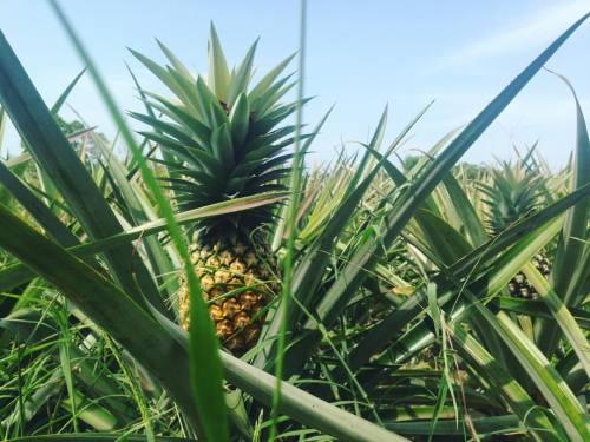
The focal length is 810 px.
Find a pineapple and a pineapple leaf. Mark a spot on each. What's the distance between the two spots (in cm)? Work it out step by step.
Pineapple: pixel (224, 169), depth ≈ 88.1 cm
Pineapple leaf: pixel (217, 66), depth ≈ 91.3 cm
Offset across the image ≈ 11.9 cm
Depth offset = 91.3 − 88.1 = 3.2 cm
Straight-line distance = √(offset across the image² + depth offset²) = √(11.9² + 3.2²) = 12.3 cm
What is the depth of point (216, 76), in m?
0.912
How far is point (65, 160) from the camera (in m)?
0.554
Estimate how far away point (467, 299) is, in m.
0.760
